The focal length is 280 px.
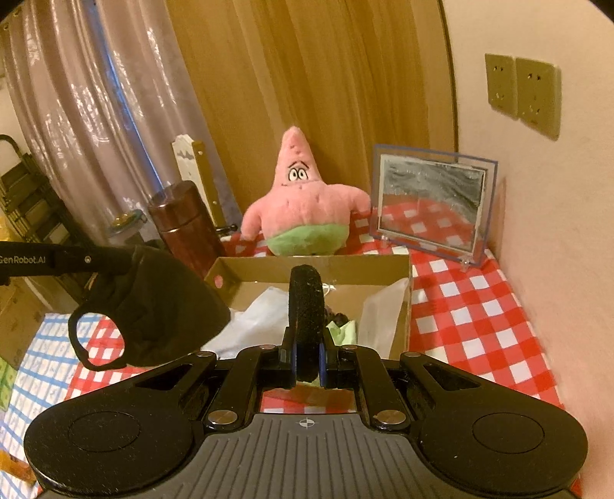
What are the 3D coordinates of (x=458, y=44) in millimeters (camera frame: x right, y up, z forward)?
(273, 397, 342)

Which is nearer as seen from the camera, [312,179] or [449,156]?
[449,156]

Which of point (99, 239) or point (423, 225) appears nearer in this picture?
point (423, 225)

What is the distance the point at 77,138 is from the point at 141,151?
21.41 inches

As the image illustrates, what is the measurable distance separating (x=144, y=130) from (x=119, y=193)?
500 millimetres

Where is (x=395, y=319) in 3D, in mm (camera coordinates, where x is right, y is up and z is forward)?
(105, -63, 325)

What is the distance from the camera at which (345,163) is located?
566 millimetres

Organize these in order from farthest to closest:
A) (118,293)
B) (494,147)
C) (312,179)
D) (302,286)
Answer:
(312,179) > (494,147) > (118,293) > (302,286)

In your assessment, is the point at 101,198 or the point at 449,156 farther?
the point at 101,198

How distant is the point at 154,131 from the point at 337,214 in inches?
54.33

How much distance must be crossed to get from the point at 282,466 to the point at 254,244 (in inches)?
23.90

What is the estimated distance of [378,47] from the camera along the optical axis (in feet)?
1.310

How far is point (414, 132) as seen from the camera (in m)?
0.507

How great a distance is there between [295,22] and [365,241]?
1.456 feet

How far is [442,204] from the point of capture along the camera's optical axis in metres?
0.424

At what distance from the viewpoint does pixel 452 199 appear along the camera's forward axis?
408 millimetres

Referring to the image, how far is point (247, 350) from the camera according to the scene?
0.302 ft

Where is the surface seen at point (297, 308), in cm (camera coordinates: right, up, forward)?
(-0.4, -1.8, 12.3)

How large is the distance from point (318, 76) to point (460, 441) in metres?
0.559

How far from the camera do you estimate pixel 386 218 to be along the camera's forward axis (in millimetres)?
505

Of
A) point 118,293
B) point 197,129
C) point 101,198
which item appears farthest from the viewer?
point 101,198

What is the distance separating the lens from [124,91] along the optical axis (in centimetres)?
111.2

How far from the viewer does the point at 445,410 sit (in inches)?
2.15
